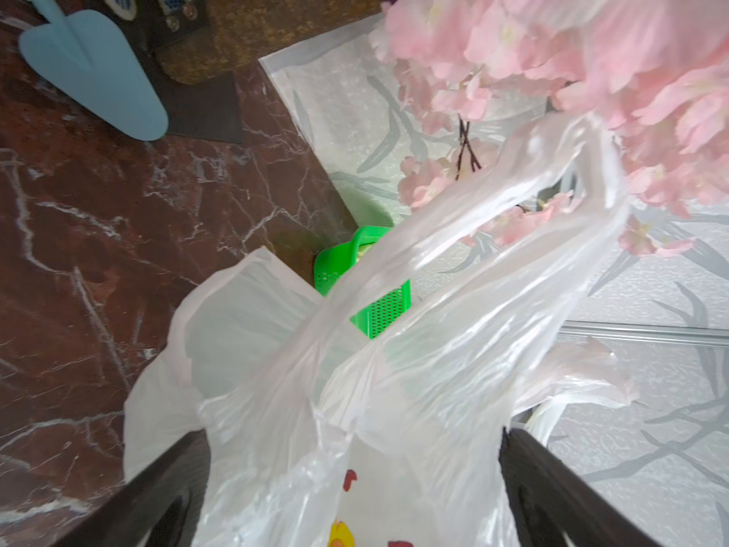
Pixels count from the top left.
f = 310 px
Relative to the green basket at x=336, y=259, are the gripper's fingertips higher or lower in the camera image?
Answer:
Lower
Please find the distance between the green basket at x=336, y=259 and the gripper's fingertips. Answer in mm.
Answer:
Roughly 392 mm
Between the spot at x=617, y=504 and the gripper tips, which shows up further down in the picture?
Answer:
The spot at x=617, y=504
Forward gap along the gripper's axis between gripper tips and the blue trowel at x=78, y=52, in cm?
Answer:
Roughly 21.6 cm
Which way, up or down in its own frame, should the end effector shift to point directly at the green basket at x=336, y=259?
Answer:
Down
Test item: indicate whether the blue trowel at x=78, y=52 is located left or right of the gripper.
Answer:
Left
